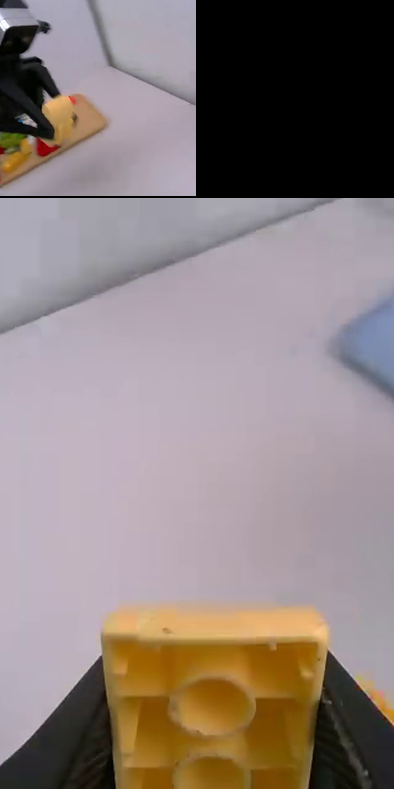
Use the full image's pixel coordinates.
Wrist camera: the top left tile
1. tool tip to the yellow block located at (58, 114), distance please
Around 13.9 cm, I'd say.
